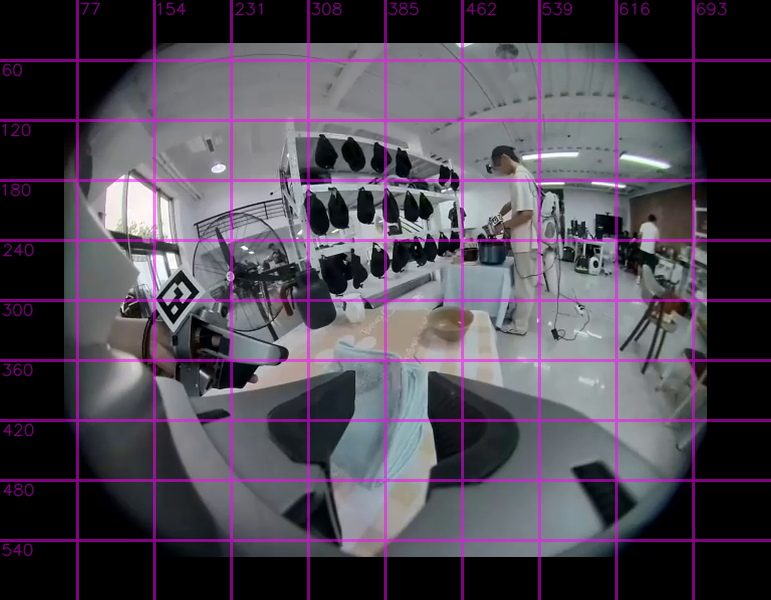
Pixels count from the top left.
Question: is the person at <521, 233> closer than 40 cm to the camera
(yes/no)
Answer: no

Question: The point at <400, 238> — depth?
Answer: about 130.1 cm

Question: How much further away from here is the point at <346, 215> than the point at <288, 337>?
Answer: about 41.4 cm

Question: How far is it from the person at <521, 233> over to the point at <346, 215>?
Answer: about 131.7 cm

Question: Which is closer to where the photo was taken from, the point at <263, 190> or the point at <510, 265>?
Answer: the point at <510, 265>

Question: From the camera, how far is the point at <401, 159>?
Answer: about 107.4 cm

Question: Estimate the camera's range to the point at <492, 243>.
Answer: about 121.4 cm

